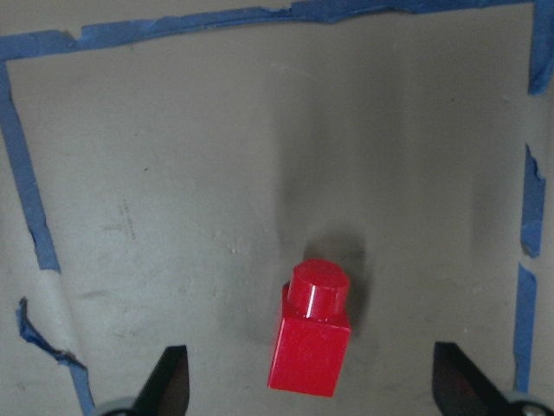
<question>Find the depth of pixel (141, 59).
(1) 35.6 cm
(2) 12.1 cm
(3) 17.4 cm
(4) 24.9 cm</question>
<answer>3</answer>
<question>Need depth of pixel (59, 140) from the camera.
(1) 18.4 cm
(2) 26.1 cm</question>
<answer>1</answer>
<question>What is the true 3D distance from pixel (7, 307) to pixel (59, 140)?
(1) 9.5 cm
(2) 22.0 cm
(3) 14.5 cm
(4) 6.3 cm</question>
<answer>1</answer>
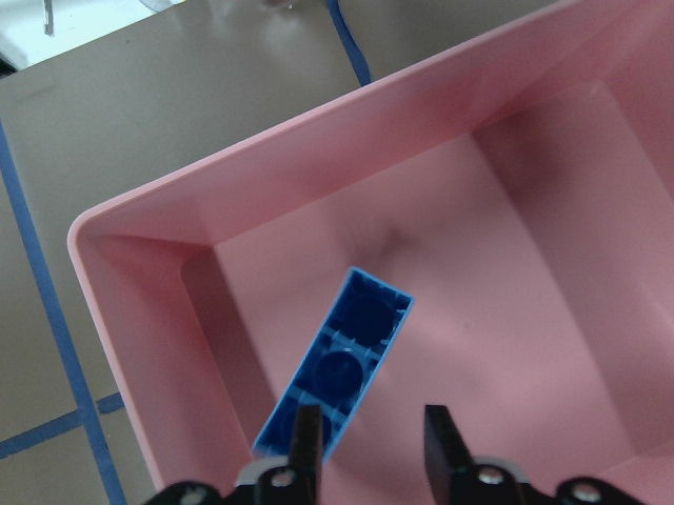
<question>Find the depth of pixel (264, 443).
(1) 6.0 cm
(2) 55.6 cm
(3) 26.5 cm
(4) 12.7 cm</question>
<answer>3</answer>
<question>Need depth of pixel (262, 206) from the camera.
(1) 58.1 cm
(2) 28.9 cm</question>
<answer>2</answer>
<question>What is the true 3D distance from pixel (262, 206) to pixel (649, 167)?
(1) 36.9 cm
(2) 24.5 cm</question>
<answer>2</answer>
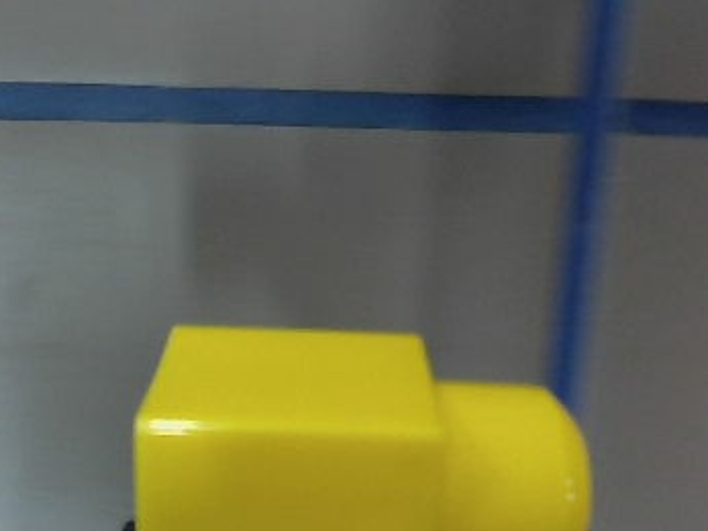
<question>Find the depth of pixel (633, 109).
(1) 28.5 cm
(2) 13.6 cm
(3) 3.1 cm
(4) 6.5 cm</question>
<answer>1</answer>
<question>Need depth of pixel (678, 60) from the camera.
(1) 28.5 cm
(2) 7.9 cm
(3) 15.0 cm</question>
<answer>1</answer>
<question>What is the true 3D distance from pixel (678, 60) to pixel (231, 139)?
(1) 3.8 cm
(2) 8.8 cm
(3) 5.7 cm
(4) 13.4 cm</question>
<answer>4</answer>
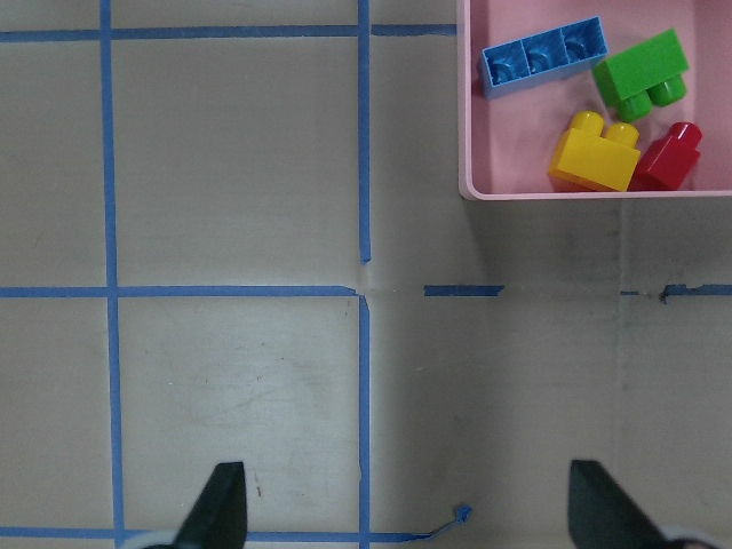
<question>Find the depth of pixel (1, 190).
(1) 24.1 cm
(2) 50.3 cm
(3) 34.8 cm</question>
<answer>2</answer>
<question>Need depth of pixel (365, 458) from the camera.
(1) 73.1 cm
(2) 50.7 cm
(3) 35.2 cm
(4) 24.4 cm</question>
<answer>2</answer>
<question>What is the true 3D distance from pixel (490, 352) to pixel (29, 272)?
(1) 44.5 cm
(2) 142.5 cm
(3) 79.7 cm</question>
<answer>1</answer>
